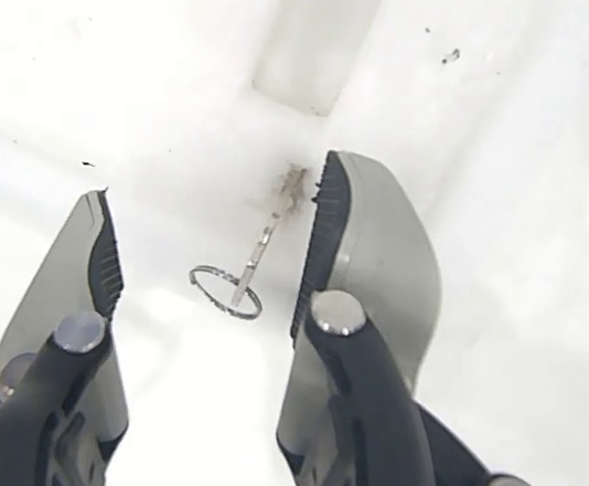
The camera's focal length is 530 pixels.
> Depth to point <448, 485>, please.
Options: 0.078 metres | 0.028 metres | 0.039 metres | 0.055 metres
0.078 metres
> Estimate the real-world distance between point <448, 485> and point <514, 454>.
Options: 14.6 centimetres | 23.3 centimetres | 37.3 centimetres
14.6 centimetres
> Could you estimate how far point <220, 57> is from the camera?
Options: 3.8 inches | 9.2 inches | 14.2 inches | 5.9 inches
5.9 inches
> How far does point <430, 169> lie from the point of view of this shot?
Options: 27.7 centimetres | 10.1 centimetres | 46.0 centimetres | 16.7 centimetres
16.7 centimetres
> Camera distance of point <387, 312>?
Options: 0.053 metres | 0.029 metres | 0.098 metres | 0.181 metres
0.098 metres
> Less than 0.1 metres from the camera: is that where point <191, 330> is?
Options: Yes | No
No
